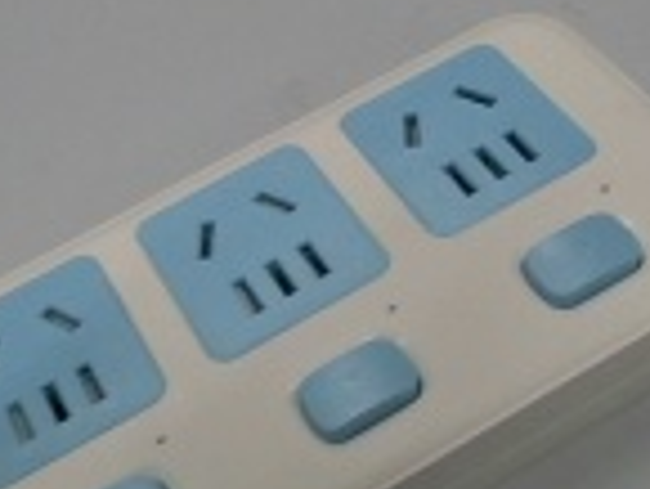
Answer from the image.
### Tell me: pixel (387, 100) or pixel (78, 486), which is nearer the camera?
Pixel (78, 486).

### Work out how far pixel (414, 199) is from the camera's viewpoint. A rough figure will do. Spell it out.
Seventeen centimetres.

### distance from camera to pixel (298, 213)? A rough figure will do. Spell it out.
Seventeen centimetres.

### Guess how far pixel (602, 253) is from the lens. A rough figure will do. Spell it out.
Sixteen centimetres.

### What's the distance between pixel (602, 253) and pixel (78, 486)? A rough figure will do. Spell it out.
Nine centimetres.

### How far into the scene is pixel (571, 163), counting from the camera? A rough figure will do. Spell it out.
Seventeen centimetres.

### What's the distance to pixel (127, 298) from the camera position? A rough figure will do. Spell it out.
Sixteen centimetres.

